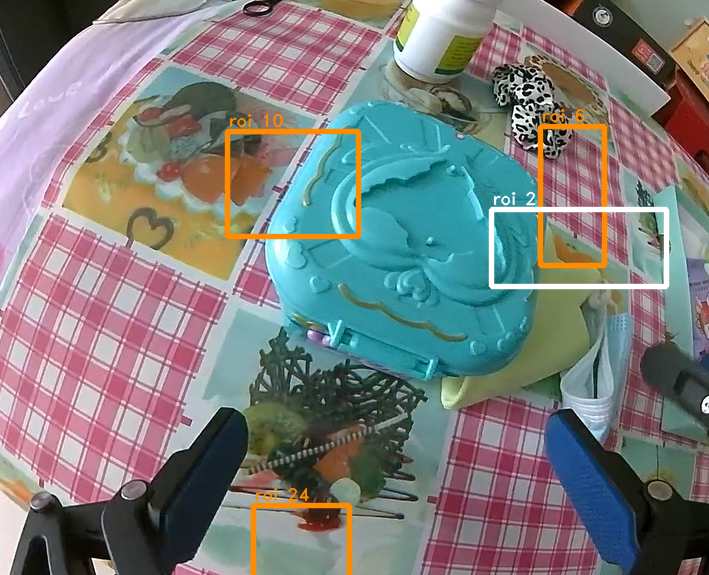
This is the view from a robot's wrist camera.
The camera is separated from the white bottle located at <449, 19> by 19 centimetres.
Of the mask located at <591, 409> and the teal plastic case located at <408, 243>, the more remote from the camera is the mask.
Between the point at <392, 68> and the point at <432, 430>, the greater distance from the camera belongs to the point at <392, 68>.
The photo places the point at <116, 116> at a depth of 17 centimetres.
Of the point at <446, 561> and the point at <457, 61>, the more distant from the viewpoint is the point at <457, 61>.
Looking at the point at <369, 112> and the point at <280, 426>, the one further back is the point at <280, 426>.
